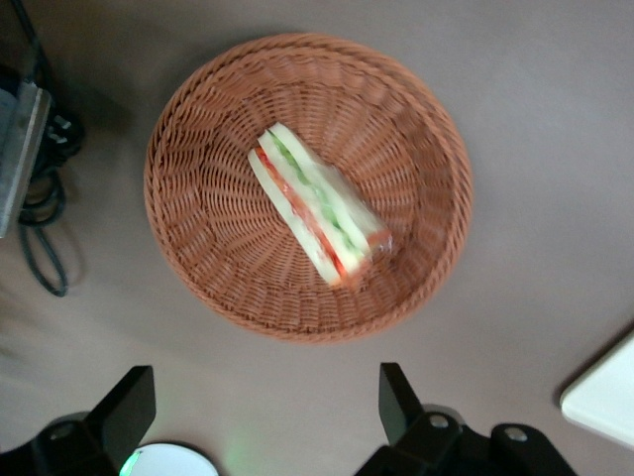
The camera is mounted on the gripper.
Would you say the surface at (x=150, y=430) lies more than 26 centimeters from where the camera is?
yes
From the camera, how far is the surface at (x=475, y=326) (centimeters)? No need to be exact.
45 centimeters
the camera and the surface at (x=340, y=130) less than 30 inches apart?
yes
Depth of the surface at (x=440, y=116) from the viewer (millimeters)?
295 millimeters
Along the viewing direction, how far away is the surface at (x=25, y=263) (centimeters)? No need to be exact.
46 centimeters
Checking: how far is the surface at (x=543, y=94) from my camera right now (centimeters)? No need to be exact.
33 centimeters
